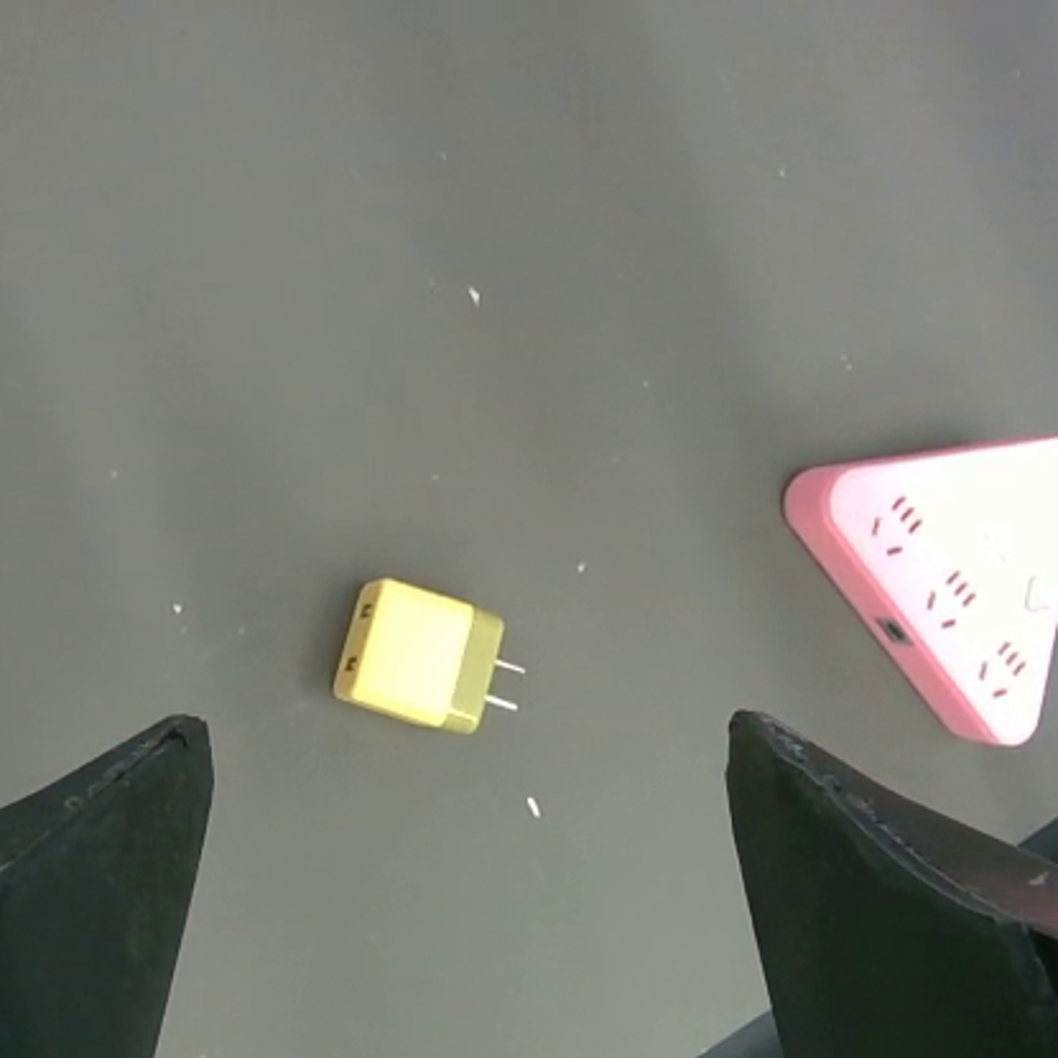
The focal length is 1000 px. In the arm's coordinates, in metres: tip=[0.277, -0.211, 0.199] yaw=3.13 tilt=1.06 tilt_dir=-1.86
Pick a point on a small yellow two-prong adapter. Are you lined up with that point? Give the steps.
Small yellow two-prong adapter: at (421, 659)
Where the gripper would land if lowered vertically: (220, 739)
Gap right in the picture: about 0.058 m
Gap up in the picture: about 0.026 m
Picture right, in the arm's axes = (cos(yaw), sin(yaw)) = (cos(3.13), sin(3.13)) = (-1.000, 0.012)
Picture up, in the arm's axes = (-sin(yaw), cos(yaw)) = (-0.012, -1.000)
Move = gap right * picture right + gap up * picture up = 0.058 * (-1.000, 0.012) + 0.026 * (-0.012, -1.000) = (-0.058, -0.025) m
Goal = tip + move = (0.277, -0.211) + (-0.058, -0.025) = (0.219, -0.236) m
Length of the move = sqrt((-0.058)^2 + (-0.025)^2) = 0.063 m
Lined up (within 0.02 m)? 0.063 >= 0.02, so no
